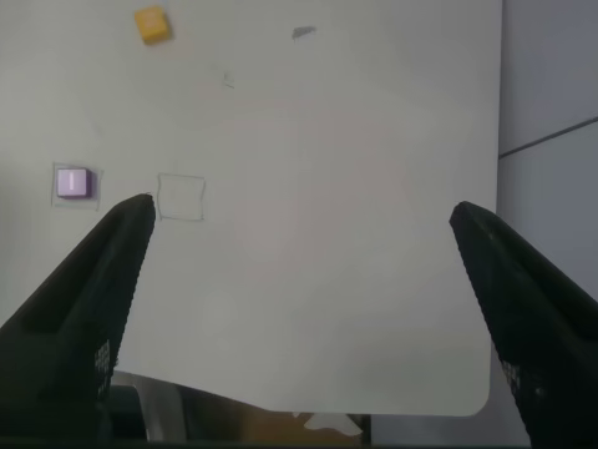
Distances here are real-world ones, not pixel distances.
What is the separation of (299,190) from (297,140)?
2.22 inches

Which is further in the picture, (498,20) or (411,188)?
(498,20)

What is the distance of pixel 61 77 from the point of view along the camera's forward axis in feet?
1.369

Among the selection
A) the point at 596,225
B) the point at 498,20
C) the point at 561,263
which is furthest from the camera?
the point at 498,20

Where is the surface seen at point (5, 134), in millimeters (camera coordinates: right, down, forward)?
(-309, -95, 404)

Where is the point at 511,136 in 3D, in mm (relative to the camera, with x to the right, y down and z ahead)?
(254, -105, 502)

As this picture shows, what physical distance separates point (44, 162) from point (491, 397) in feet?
1.886

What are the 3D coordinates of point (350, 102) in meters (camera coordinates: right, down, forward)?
(0.058, -0.139, 0.470)

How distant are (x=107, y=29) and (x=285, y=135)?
227 mm

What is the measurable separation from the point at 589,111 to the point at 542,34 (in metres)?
0.115

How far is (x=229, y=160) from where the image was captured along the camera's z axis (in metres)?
0.443

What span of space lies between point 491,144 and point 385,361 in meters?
0.282

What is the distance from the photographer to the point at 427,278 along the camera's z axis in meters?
0.470

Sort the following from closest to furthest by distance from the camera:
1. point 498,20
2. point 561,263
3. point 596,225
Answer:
1. point 596,225
2. point 561,263
3. point 498,20

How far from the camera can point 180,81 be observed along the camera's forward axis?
0.439 m

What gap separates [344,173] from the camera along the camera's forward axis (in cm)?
46.3

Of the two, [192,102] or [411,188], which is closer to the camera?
[192,102]

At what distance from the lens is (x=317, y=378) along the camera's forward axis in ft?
1.446

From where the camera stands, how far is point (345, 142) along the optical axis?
0.466m

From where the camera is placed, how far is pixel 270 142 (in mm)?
452

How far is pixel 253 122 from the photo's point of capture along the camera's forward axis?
0.450 metres

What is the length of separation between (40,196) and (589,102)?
0.551 metres
